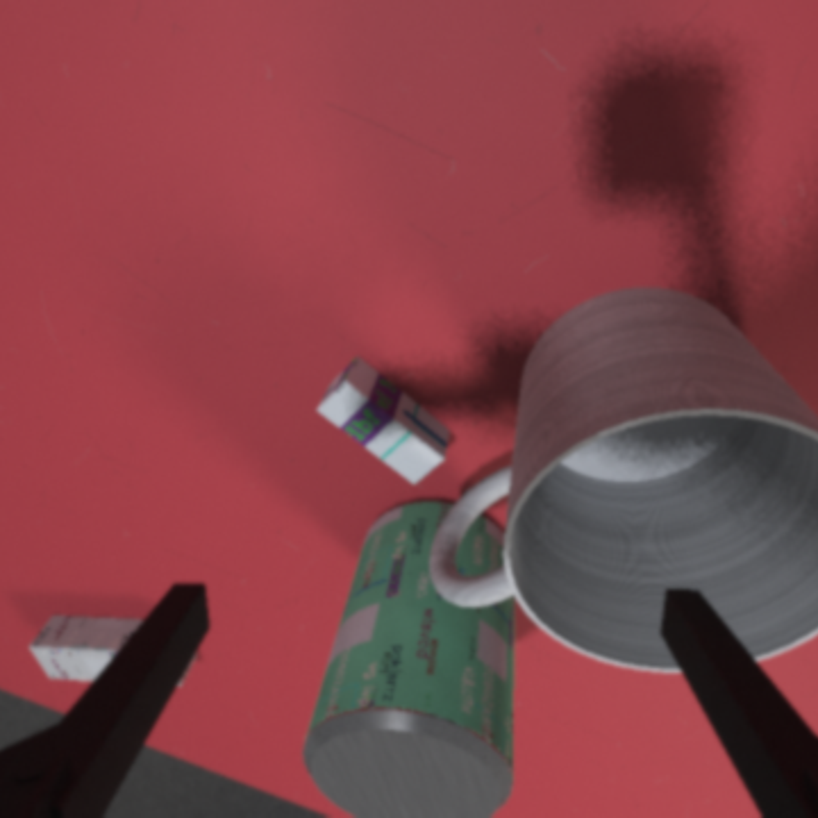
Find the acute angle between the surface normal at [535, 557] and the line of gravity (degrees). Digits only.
87

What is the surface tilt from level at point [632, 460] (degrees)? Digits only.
0

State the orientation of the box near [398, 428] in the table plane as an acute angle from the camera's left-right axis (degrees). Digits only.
40

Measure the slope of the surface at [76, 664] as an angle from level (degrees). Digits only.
0

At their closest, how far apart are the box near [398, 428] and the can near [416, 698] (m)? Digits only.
0.023

